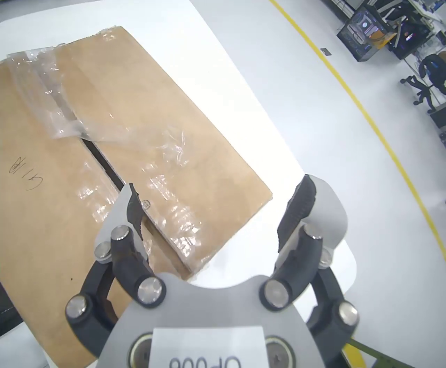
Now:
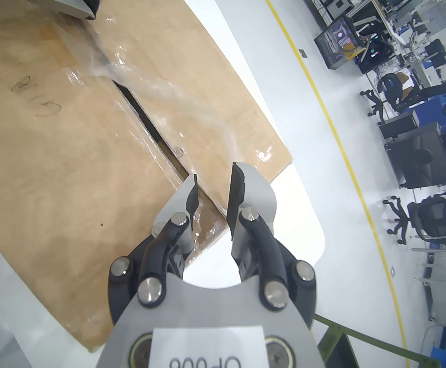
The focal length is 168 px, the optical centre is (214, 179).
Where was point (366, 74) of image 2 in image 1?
[404, 59]
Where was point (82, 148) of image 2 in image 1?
[58, 212]
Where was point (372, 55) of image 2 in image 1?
[406, 38]
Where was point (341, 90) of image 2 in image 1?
[378, 82]
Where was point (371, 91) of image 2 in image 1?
[413, 77]
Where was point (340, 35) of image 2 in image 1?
[364, 24]
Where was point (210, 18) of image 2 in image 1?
[210, 47]
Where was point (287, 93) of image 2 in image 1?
[313, 96]
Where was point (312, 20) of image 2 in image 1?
[331, 15]
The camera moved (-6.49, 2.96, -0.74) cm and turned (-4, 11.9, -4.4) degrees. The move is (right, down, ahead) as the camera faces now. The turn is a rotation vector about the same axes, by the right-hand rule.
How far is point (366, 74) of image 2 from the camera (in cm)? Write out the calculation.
Match in image 1: (404, 59)
Lens distortion: too large to triangulate
Estimated depth ≈ 296.2 cm
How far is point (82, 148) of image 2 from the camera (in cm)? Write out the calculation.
Match in image 1: (58, 212)
Lens distortion: small
Corrected for the turn = (58, 212) rotated by (4, -11.9, 4.4) degrees = (-24, 190)
Parallax in x = -24 − 82 = -106 px
Pixels from centre = -24 − 214 = -238 px
Depth = (focal length × move right − pixels from centre × move ahead) / parallax = (168 × (-6.49) − (-238) × (-0.74)) / (-106) = (-1090.32 − 176.12) / (-106) = -1266.44 / (-106) = 11.9 cm
